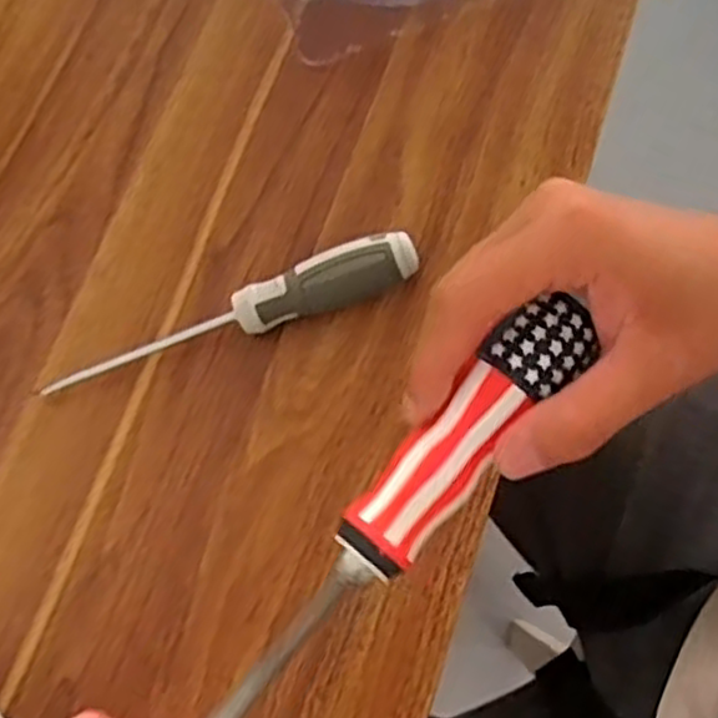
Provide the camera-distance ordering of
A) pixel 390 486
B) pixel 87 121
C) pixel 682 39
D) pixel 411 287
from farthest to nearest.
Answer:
1. pixel 682 39
2. pixel 87 121
3. pixel 411 287
4. pixel 390 486

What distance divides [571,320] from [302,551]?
19.3 centimetres

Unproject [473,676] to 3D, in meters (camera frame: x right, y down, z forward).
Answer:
(0.149, 0.389, 1.051)

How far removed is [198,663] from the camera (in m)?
0.386

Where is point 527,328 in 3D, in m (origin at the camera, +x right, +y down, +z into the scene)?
(0.053, -0.010, 0.249)

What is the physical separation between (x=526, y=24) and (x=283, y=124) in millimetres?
143

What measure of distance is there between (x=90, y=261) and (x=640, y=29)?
1.397 metres

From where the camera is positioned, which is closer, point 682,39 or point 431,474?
point 431,474

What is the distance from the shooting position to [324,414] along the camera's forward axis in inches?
15.88

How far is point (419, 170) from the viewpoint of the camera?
1.386 feet

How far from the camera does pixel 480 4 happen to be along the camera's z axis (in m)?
0.432

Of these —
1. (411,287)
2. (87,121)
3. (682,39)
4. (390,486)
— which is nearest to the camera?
(390,486)

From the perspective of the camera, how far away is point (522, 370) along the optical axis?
24.6cm

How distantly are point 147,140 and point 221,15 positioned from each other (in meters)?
0.083

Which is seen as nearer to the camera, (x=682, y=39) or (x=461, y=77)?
(x=461, y=77)

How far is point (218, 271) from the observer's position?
16.76 inches

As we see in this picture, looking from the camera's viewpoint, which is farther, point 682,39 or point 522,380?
point 682,39

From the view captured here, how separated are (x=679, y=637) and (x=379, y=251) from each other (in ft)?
0.975

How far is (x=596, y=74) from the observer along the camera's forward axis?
0.418m

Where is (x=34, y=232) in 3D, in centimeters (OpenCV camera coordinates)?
(-15.6, -6.6, 44.1)

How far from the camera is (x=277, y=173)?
1.416 ft

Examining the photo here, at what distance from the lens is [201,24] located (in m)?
0.461

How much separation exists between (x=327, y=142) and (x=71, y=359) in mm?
163
